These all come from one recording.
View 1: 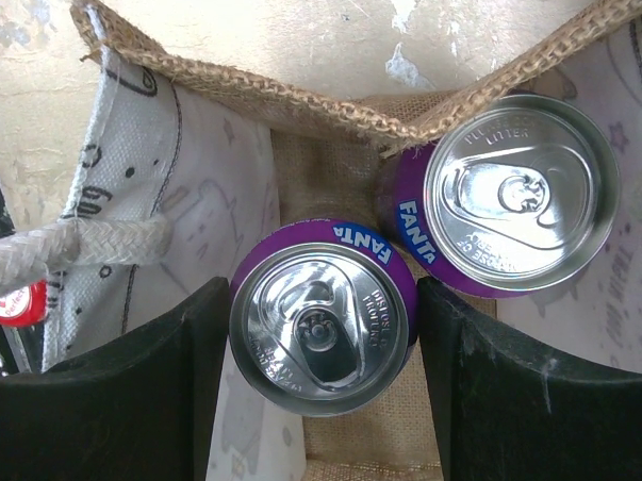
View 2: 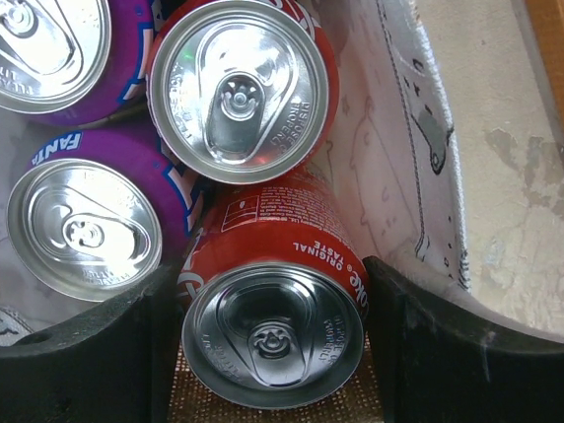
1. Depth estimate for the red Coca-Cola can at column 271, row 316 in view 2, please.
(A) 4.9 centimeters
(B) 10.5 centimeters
(B) 10.5 centimeters
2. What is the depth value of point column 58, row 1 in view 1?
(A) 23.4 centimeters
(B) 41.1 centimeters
(A) 23.4 centimeters
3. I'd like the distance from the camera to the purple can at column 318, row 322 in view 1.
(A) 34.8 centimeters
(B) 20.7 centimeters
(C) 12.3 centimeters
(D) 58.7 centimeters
(C) 12.3 centimeters
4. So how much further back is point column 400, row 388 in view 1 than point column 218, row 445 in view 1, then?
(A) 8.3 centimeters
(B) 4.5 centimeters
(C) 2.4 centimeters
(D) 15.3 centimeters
(A) 8.3 centimeters
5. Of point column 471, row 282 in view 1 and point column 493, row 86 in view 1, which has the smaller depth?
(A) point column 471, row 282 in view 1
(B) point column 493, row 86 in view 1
(B) point column 493, row 86 in view 1
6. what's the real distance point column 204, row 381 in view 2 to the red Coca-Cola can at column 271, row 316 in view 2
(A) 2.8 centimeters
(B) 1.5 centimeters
(A) 2.8 centimeters
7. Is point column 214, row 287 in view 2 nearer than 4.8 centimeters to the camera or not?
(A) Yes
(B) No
(B) No
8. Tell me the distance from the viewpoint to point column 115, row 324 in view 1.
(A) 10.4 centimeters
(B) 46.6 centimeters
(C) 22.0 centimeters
(A) 10.4 centimeters
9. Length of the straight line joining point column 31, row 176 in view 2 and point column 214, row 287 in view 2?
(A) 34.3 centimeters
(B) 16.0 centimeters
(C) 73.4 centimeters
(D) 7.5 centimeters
(D) 7.5 centimeters
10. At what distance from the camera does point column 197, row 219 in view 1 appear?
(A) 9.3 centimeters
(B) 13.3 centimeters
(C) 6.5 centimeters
(B) 13.3 centimeters
